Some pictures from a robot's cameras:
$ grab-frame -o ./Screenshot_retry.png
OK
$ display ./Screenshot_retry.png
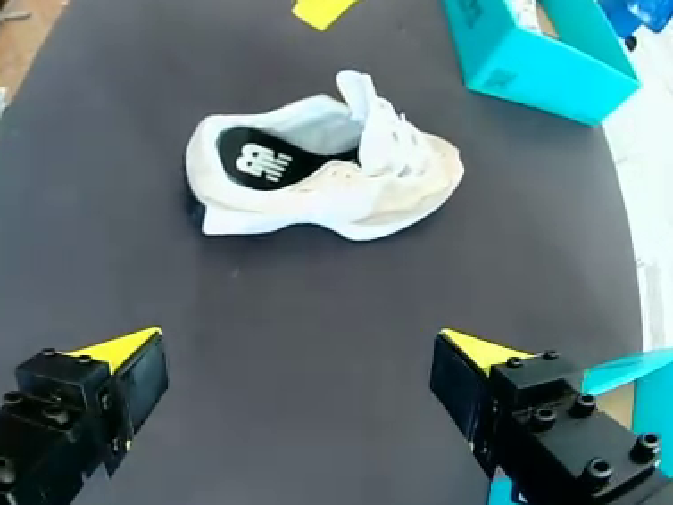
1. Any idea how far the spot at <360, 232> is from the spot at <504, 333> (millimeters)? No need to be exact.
214 mm
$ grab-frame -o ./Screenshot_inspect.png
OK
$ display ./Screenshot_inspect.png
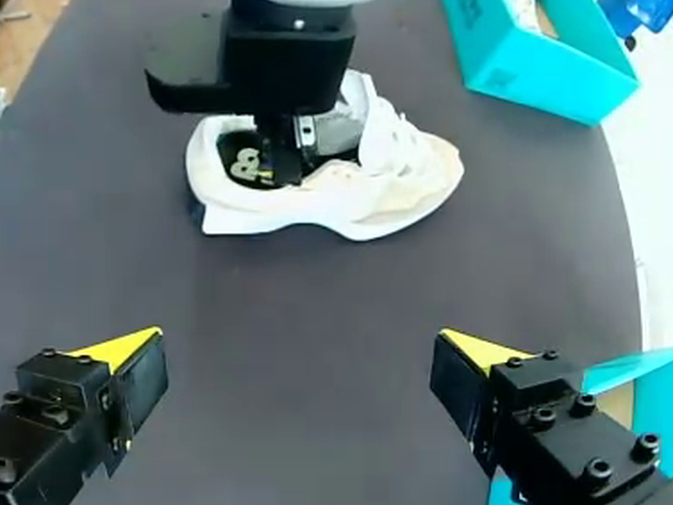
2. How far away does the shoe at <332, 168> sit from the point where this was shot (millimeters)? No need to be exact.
296 mm
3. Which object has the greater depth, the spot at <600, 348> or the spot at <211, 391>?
the spot at <600, 348>
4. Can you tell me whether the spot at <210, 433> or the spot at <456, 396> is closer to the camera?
the spot at <456, 396>
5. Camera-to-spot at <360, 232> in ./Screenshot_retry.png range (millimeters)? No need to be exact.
383 mm
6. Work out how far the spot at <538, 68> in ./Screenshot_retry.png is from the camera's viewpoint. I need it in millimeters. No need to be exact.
430 mm
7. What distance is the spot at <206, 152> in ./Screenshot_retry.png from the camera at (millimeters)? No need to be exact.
276 mm
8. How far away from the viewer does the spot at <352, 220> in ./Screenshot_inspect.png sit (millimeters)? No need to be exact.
363 mm
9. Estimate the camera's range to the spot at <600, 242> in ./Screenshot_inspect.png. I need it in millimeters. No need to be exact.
488 mm
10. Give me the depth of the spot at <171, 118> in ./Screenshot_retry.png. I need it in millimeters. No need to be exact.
384 mm
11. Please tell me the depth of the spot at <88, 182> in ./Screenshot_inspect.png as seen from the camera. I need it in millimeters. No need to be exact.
344 mm
